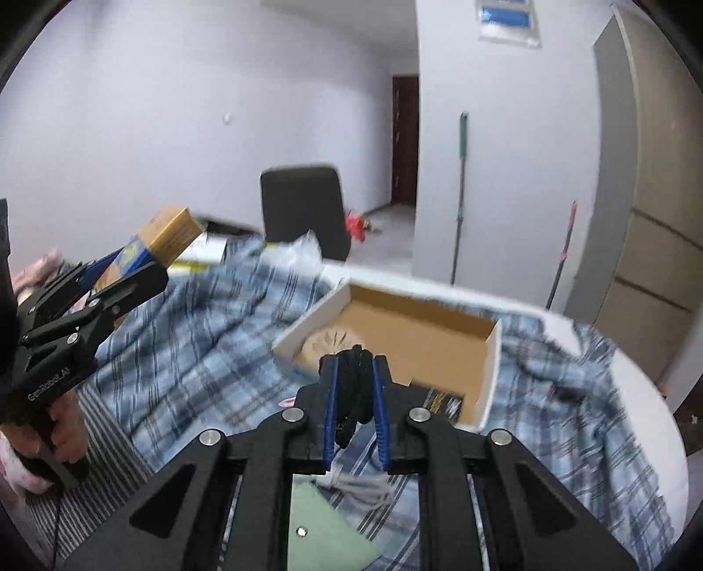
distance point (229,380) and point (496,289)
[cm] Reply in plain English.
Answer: 142.0 cm
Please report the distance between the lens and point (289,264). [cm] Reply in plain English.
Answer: About 50.2 cm from the camera.
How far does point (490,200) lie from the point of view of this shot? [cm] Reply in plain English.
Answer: 116.6 cm.
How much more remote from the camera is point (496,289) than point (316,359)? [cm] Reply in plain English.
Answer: About 102.3 cm.
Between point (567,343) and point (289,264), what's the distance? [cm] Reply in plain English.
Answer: They're about 52.8 cm apart.
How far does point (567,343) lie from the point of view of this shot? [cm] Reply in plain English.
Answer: About 34.2 cm from the camera.
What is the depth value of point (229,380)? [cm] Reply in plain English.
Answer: Close to 29.8 cm.
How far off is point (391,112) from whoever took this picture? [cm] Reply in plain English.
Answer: Approximately 345.3 cm.
